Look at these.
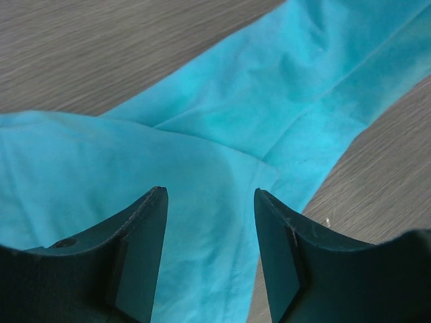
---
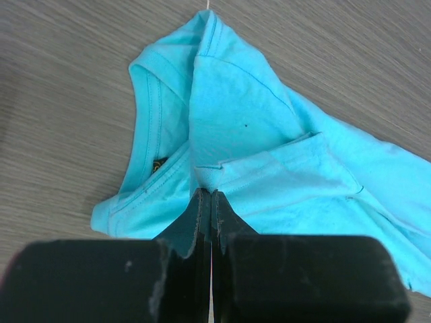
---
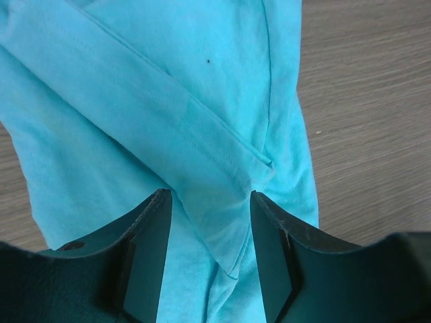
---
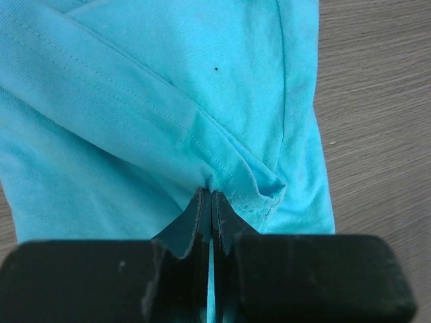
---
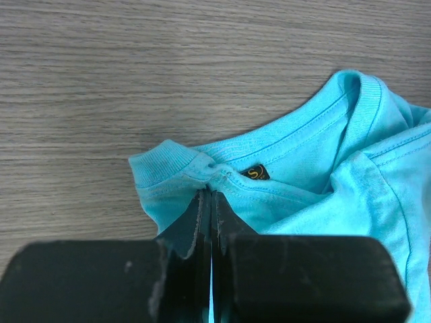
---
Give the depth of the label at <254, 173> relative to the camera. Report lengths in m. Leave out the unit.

0.156

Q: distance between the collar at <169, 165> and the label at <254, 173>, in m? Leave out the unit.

0.051

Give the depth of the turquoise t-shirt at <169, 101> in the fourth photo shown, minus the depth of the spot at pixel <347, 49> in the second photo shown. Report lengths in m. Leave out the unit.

-0.165

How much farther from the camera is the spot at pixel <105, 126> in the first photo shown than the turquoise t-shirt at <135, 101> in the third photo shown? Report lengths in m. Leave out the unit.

0.035

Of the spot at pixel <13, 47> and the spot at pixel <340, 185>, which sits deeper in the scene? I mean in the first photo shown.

spot at pixel <340, 185>

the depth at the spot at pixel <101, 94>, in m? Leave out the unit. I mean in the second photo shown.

0.217

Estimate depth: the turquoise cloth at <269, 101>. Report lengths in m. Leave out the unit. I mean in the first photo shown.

0.198

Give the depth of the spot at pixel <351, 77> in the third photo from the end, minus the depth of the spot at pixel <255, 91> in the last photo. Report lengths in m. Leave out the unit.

0.047

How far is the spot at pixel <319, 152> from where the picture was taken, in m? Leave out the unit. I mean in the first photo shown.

0.229

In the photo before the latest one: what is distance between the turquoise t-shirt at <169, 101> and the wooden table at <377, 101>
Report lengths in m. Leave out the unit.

0.155

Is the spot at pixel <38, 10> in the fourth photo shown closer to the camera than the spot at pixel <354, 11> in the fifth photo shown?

yes

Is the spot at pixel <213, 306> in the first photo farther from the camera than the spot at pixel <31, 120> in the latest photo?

yes

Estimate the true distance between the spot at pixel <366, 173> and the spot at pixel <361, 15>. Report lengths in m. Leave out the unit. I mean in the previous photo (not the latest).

0.112

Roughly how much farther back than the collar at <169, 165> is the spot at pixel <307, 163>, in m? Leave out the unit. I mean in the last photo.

0.034

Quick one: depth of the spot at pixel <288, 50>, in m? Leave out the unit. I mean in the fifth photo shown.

0.160

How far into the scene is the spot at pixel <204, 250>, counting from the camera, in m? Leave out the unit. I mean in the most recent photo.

0.073

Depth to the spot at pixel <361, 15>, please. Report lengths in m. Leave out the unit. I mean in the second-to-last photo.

0.180

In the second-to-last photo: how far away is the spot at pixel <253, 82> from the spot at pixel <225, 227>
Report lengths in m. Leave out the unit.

0.092

